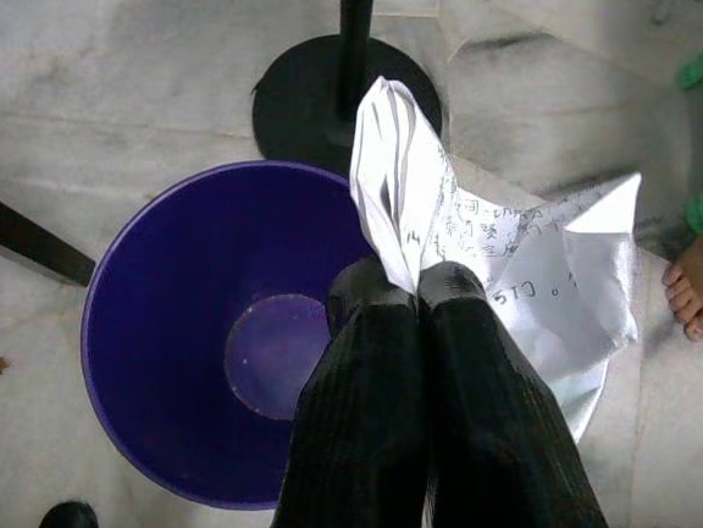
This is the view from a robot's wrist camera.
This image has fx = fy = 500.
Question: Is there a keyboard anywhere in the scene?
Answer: No

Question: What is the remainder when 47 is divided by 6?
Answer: The remainder is 5.

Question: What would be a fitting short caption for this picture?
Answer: Gripper holding crumpled paper beside a purple bin

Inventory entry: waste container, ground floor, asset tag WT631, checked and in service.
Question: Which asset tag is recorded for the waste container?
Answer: The waste container's asset tag is WT631.

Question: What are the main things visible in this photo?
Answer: Purple bin, crumpled paper, black gripper, round black base, tiled floor, part of a foot

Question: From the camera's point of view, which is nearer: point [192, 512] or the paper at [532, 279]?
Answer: Closer: the paper at [532, 279]

